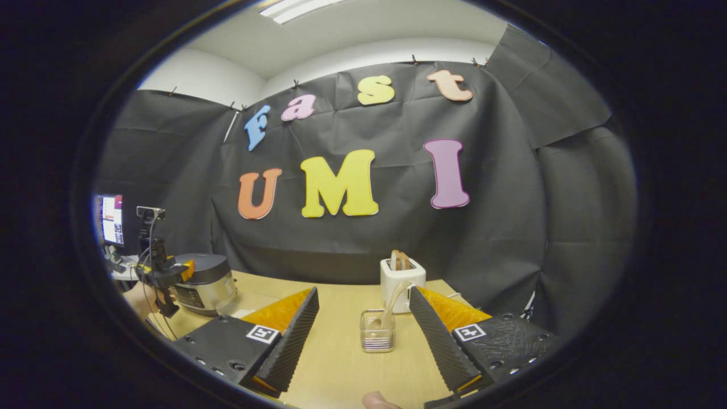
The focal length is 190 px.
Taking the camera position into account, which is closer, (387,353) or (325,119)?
(387,353)

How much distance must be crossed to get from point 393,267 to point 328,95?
3.468ft

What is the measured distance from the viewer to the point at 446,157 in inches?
24.43

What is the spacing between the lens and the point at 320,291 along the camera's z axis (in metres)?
0.73

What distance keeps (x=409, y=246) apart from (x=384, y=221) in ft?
0.49

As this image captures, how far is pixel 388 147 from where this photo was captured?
0.72 m

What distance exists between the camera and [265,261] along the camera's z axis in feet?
2.95

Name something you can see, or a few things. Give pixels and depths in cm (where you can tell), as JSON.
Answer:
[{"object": "wire chopstick holder", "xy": [377, 332]}, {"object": "cooker", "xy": [206, 284]}, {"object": "wooden table", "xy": [340, 351], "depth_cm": 32.8}, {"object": "wooden spoon", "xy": [391, 307], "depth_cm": 38.7}, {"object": "white toaster", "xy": [388, 276], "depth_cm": 50.5}]

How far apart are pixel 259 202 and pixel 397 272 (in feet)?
2.67

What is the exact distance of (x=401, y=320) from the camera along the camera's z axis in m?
0.46

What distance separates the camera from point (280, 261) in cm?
86.9

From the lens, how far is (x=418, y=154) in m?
0.67

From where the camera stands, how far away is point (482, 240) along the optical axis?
0.62 meters

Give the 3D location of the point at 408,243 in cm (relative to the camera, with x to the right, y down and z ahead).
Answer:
(19.3, 9.5, 71.0)

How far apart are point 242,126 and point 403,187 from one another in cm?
126.7

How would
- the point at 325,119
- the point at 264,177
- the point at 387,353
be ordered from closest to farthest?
the point at 387,353 < the point at 325,119 < the point at 264,177

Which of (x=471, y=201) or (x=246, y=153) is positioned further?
(x=246, y=153)

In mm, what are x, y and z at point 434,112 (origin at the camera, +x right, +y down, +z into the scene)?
(332, -553, 651)
